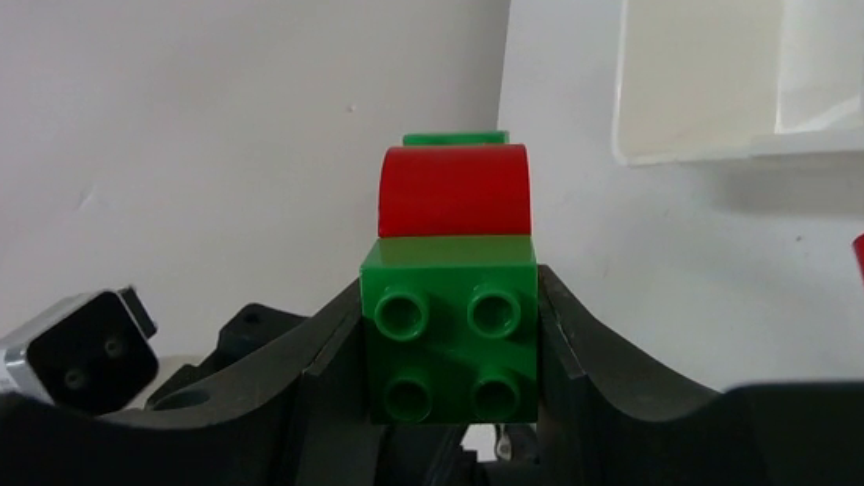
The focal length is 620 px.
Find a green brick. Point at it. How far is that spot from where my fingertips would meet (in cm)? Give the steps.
Where the fingertips would meet: pixel (461, 277), depth ≈ 14.9 cm
Green brick: pixel (450, 311), depth ≈ 11.0 cm
Ahead = object depth − fingertip depth = 11.0 − 14.9 = -3.9 cm
Right of the fingertips ≈ -0.1 cm
Down from the fingertips ≈ 0.1 cm
Straight-line distance = √(ahead² + right² + down²) = √((-3.9)² + (-0.1)² + 0.1²) = 3.9 cm
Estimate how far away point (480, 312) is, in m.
0.110
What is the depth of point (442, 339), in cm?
11.1
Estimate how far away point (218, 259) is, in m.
0.717
